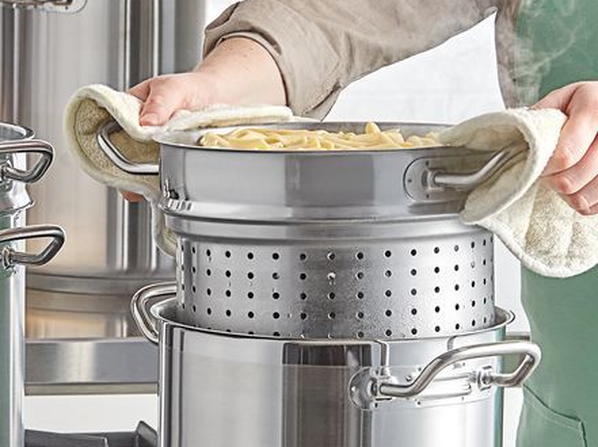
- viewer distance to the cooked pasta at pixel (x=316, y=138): 2.17 m
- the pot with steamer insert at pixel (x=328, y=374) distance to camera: 2.07 m
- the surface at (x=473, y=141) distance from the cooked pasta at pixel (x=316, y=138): 0.15 m
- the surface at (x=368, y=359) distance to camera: 2.07 m
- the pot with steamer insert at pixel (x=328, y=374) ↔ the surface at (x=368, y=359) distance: 0.03 m
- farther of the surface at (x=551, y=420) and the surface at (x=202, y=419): the surface at (x=551, y=420)
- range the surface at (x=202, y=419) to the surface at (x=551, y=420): 0.69 m
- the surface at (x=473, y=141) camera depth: 2.07 m
